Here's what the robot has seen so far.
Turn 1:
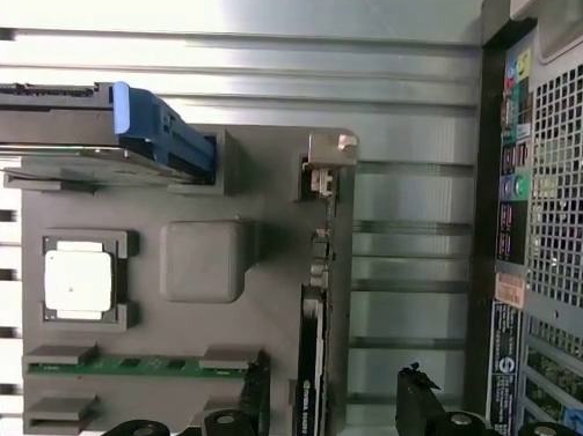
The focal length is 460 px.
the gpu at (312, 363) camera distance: 22.6 cm.
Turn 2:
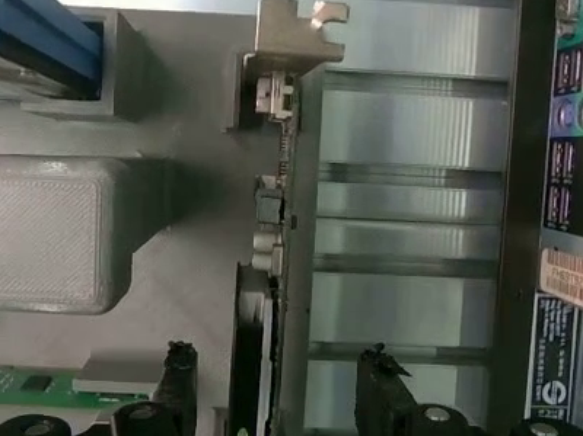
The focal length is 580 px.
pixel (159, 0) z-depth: 23.8 cm.
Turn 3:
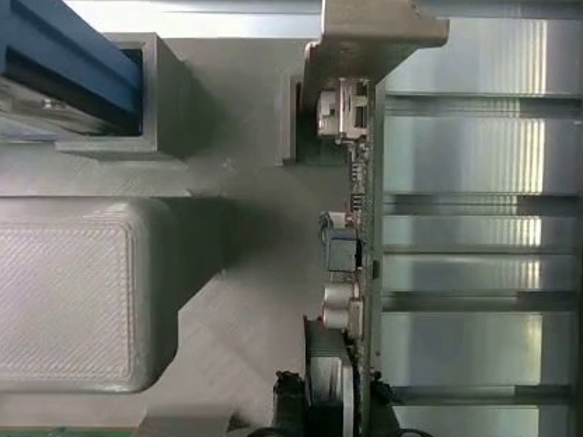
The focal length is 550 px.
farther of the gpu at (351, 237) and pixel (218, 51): Pixel (218, 51).
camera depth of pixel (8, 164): 21.7 cm.
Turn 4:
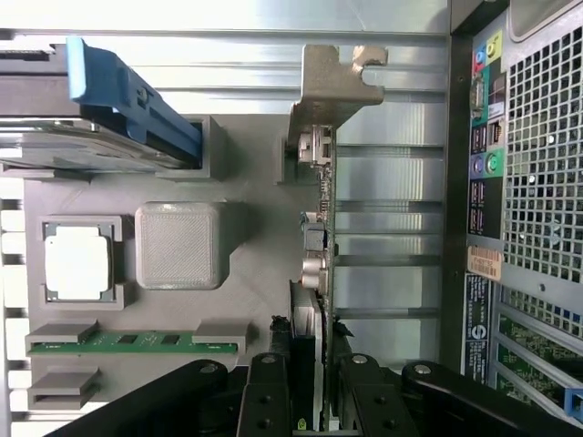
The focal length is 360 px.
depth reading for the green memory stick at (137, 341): 24.3 cm.
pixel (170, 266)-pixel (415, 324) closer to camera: Pixel (170, 266).
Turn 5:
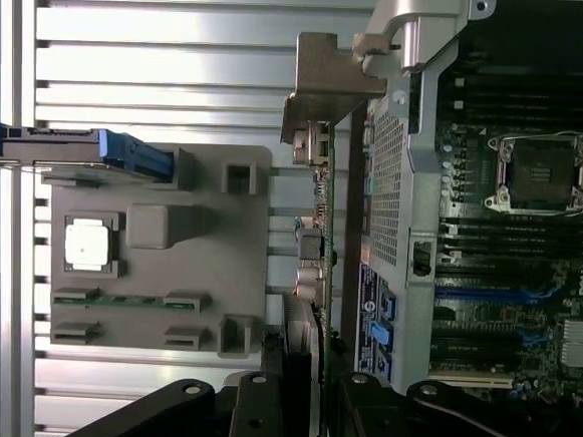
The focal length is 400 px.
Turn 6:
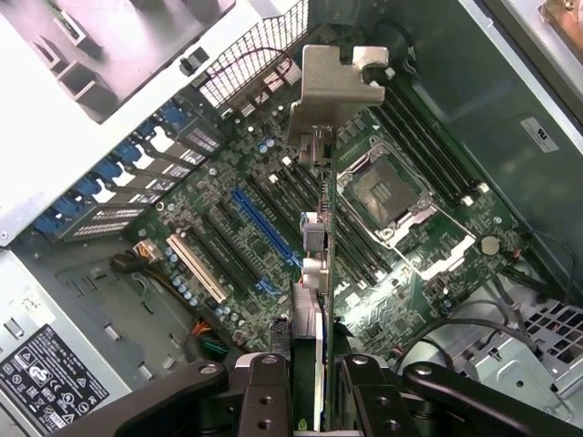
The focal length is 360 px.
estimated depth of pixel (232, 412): 9.7 cm.
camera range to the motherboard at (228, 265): 37.8 cm.
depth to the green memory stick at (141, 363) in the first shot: 29.3 cm.
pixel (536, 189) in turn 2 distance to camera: 24.1 cm.
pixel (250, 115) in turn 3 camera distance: 21.7 cm.
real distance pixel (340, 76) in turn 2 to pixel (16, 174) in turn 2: 17.3 cm.
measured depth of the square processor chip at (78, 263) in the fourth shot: 23.8 cm.
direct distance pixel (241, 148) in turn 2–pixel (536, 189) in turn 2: 12.3 cm.
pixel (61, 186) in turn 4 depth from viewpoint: 24.9 cm.
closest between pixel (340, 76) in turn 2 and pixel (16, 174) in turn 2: Pixel (16, 174) in turn 2.
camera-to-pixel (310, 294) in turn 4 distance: 14.8 cm.
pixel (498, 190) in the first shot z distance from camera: 28.5 cm.
